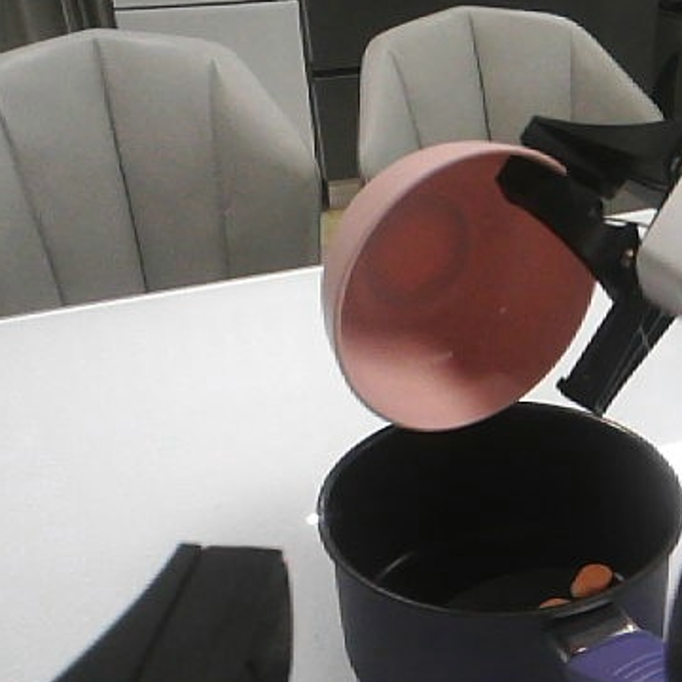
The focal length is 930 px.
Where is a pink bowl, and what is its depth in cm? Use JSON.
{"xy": [455, 302], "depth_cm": 43.8}
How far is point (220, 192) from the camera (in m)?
1.209
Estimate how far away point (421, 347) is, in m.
0.433
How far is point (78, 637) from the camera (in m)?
0.488
